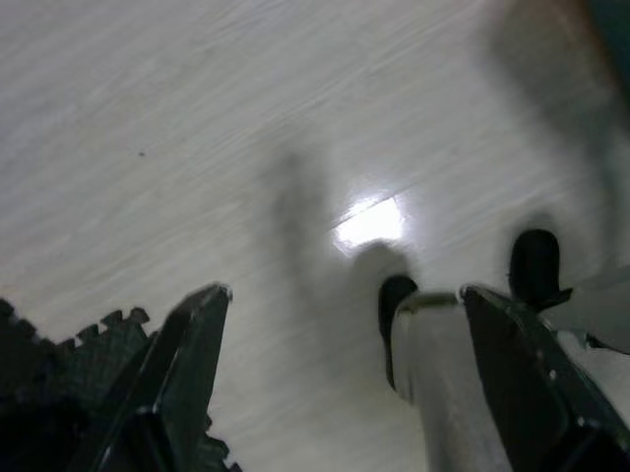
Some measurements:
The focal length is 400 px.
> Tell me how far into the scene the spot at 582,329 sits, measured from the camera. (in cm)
About 47.7cm.
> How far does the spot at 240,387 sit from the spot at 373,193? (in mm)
About 399mm.
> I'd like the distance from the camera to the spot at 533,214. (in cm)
About 62.7cm.
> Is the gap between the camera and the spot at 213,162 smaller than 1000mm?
Yes.
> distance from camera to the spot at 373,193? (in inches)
About 25.6in.
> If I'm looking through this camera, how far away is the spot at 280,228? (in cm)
About 66.7cm.
